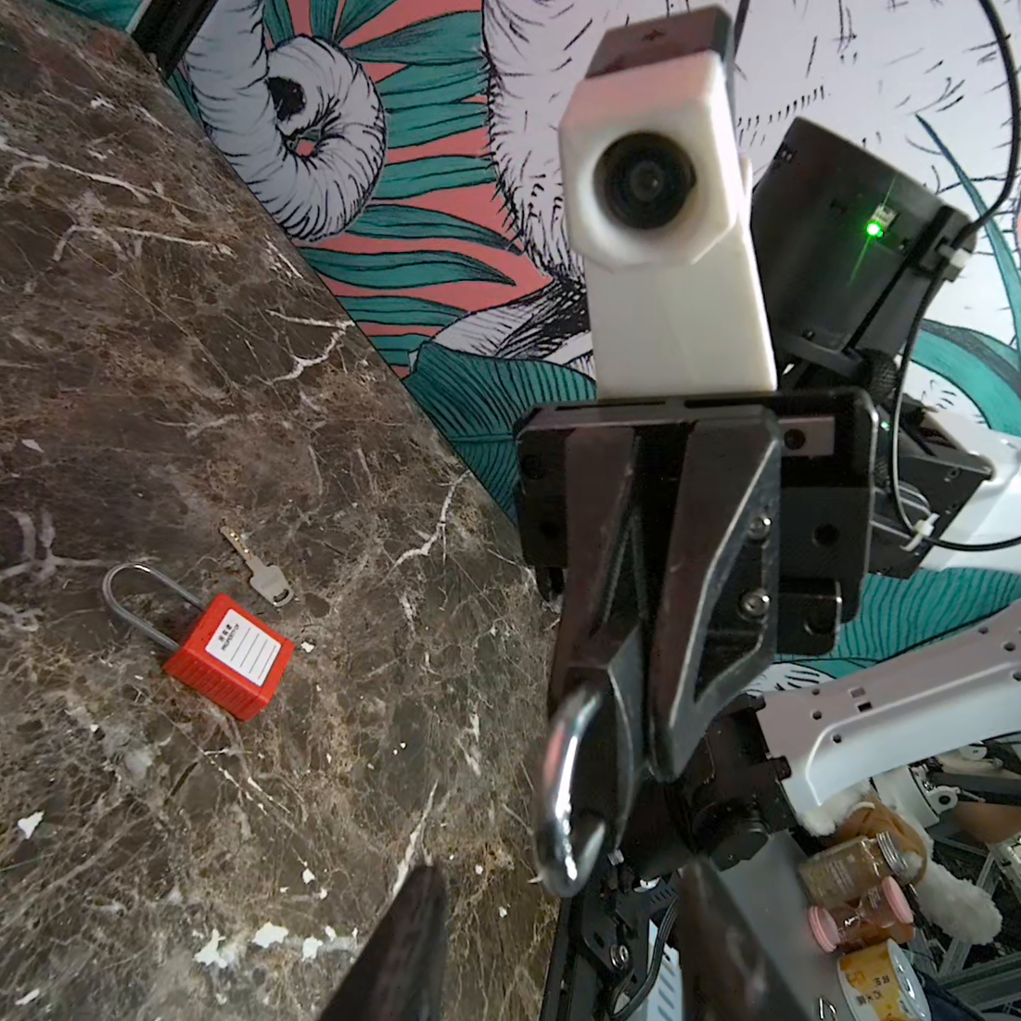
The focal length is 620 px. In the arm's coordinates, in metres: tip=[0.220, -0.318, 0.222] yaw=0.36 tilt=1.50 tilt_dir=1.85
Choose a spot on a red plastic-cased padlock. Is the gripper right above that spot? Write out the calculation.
Red plastic-cased padlock: pixel (228, 656)
Where the gripper would land: below the picture
Offset right in the picture ≈ -0.022 m
Offset up in the picture ≈ 0.169 m
Picture right, in the arm's axes = (cos(yaw), sin(yaw)) = (cos(0.36), sin(0.36)) = (0.936, 0.352)
Picture up, in the arm's axes = (-sin(yaw), cos(yaw)) = (-0.352, 0.936)
Move = offset right × picture right + offset up × picture up = -0.022 × (0.936, 0.352) + 0.169 × (-0.352, 0.936) = (-0.080, 0.150) m
Target = tip + move = (0.220, -0.318) + (-0.080, 0.150) = (0.140, -0.168) m
Distance to move = √((-0.080)² + 0.150²) = 0.170 m
Lined up (within 0.02 m)? 0.170 ≥ 0.02, so no
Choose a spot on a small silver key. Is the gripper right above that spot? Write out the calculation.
Small silver key: pixel (261, 568)
Where the gripper would land: below the picture
Offset right in the picture ≈ -0.026 m
Offset up in the picture ≈ 0.245 m
Picture right, in the arm's axes = (cos(yaw), sin(yaw)) = (cos(0.36), sin(0.36)) = (0.936, 0.352)
Picture up, in the arm's axes = (-sin(yaw), cos(yaw)) = (-0.352, 0.936)
Move = offset right × picture right + offset up × picture up = -0.026 × (0.936, 0.352) + 0.245 × (-0.352, 0.936) = (-0.111, 0.220) m
Target = tip + move = (0.220, -0.318) + (-0.111, 0.220) = (0.109, -0.098) m
Distance to move = √((-0.111)² + 0.220²) = 0.246 m
Lined up (within 0.02 m)? 0.246 ≥ 0.02, so no
